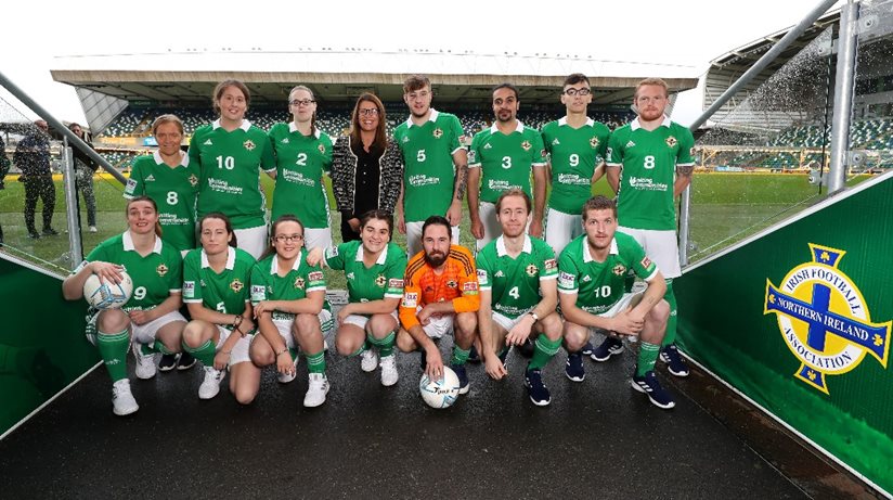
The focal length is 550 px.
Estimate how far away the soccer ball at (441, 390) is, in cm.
311.7
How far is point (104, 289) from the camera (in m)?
3.16
